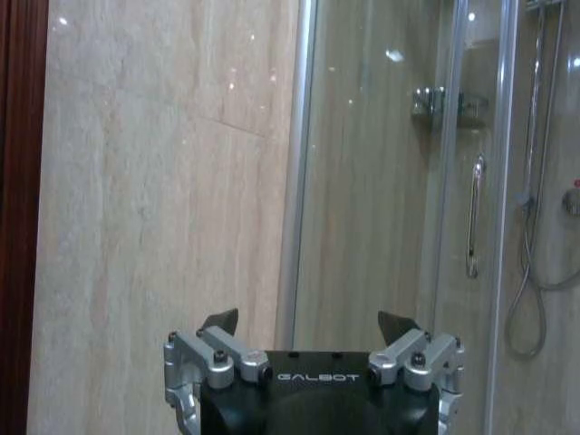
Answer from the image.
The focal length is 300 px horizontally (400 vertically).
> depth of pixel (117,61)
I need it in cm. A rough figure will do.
around 51 cm
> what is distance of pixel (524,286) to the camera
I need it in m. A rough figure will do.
around 1.12 m
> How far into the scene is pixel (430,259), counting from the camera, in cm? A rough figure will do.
around 55 cm
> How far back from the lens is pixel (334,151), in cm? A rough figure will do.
around 73 cm
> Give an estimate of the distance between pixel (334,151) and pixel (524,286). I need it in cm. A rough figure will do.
around 93 cm
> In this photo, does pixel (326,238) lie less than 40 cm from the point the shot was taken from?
no
